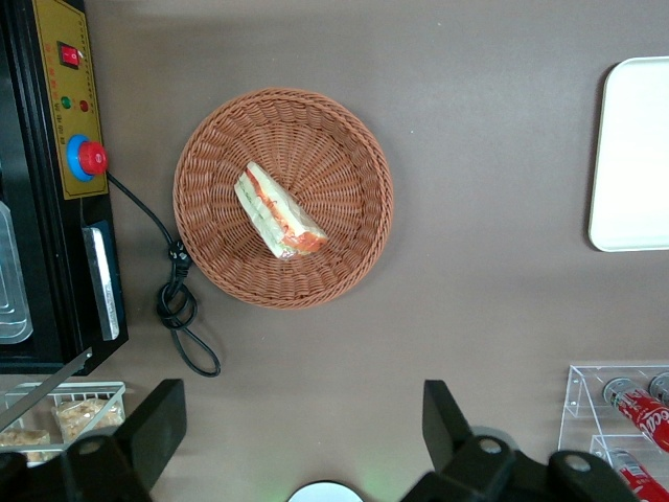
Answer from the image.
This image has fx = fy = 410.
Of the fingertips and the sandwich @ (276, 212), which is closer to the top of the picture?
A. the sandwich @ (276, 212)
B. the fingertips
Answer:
A. the sandwich @ (276, 212)
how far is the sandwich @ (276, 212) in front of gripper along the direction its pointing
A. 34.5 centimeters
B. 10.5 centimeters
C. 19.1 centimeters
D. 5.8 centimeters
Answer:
A. 34.5 centimeters
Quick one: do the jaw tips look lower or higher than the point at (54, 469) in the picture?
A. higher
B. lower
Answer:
A. higher
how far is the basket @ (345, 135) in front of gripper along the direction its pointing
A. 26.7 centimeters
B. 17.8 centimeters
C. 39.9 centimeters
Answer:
C. 39.9 centimeters
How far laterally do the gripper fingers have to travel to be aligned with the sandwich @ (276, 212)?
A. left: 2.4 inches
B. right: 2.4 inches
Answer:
A. left: 2.4 inches
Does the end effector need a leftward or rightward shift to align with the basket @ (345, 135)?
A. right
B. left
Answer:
A. right
